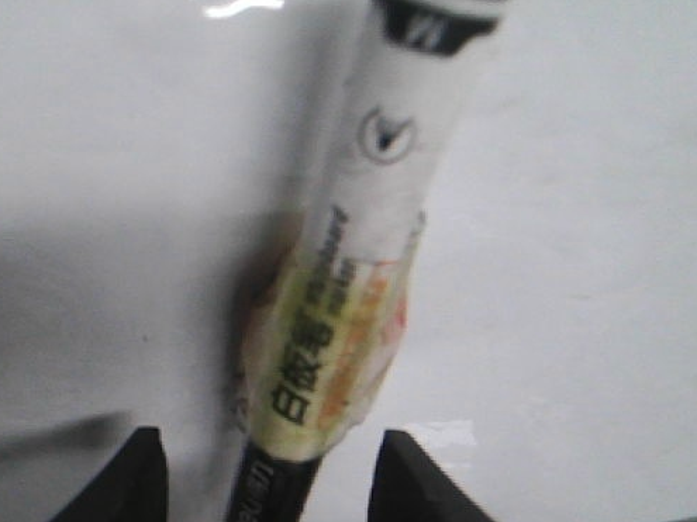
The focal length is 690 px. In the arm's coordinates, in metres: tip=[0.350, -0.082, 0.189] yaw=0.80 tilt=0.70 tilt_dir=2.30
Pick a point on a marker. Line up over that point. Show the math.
Marker: at (318, 351)
Spot straight below the gripper: (269, 480)
Error right in the image ≈ 0.005 m
Error up in the image ≈ 0.018 m
Image right, in the arm's axes = (cos(yaw), sin(yaw)) = (cos(0.80), sin(0.80)) = (0.697, 0.717)
Image up, in the arm's axes = (-sin(yaw), cos(yaw)) = (-0.717, 0.697)
Move = error right × image right + error up × image up = 0.005 × (0.697, 0.717) + 0.018 × (-0.717, 0.697) = (-0.009, 0.016) m
Target = tip + move = (0.350, -0.082) + (-0.009, 0.016) = (0.341, -0.066) m
Length of the move = √((-0.009)² + 0.016²) = 0.018 m
Lined up before the move (within 0.02 m)? 0.018 < 0.02, so yes
